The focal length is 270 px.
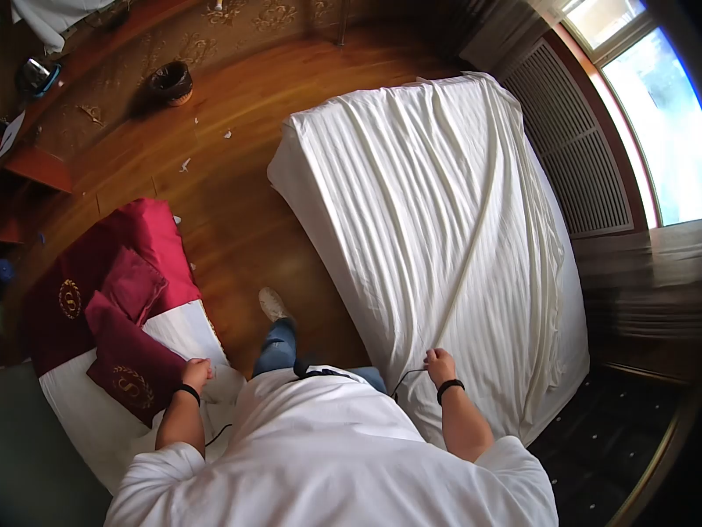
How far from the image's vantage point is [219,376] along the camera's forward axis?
94.0 centimetres

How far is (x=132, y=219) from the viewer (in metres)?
0.814

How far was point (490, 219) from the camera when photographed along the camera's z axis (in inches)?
40.40

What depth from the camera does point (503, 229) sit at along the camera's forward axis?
1044 mm

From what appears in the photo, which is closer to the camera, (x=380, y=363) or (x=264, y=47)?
(x=380, y=363)

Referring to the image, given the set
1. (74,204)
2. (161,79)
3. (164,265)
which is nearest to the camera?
(164,265)

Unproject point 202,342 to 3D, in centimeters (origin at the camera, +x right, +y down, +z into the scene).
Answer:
(-60.1, 33.1, 95.8)

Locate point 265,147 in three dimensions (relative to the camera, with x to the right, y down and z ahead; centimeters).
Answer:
(-45.6, -64.4, 133.9)

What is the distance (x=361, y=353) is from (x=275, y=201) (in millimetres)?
876

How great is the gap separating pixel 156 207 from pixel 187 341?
602mm

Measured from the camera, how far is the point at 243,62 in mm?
1300

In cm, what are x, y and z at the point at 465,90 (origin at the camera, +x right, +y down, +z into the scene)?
(60.1, -83.8, 105.5)

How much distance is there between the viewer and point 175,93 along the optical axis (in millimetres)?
1100

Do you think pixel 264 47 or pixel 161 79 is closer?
pixel 161 79

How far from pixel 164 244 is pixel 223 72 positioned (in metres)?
1.214

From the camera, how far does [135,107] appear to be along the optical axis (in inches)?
42.72

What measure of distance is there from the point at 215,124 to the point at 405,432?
1.661 metres

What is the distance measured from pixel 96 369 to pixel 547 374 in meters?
2.096

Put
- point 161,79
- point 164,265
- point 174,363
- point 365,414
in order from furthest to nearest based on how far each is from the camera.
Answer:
point 161,79 > point 164,265 > point 174,363 > point 365,414

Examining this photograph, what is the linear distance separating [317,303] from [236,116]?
1142mm

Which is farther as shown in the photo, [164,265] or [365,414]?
[164,265]

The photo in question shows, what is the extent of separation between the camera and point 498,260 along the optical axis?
3.397 feet

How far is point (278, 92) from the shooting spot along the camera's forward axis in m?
1.327
